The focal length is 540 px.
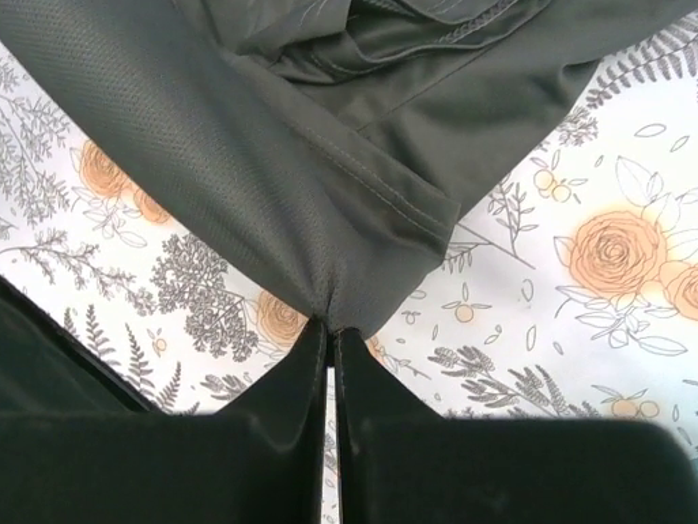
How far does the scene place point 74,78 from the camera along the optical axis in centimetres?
12.7

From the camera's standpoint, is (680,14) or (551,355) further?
(551,355)

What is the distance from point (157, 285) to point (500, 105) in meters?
0.222

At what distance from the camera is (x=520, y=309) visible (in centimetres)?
27.0

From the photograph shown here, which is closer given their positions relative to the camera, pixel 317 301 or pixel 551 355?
pixel 317 301

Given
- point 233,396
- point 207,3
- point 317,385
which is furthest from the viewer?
point 233,396

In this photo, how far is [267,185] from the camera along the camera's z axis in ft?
0.432

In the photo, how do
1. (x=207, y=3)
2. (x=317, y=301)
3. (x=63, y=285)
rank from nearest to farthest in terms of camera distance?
(x=317, y=301) < (x=207, y=3) < (x=63, y=285)

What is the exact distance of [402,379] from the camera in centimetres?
29.3

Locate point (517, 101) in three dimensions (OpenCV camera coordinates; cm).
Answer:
(7.6, -7.3, 24.2)

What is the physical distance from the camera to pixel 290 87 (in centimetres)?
23.0

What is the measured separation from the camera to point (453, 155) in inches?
9.95

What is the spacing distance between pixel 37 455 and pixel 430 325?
260 mm

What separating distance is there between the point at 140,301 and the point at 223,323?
0.059 meters

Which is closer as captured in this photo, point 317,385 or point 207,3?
point 317,385

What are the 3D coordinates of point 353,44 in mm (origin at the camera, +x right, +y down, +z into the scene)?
(2, -99, 242)

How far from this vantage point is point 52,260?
347 mm

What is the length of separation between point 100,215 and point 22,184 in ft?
0.211

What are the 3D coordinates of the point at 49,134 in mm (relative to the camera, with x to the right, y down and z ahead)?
(-191, -81, 332)

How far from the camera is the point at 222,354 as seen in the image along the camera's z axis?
322 mm

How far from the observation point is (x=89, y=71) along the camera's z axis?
0.126 m

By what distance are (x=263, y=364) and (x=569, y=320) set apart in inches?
6.68

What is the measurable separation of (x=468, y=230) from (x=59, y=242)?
260mm
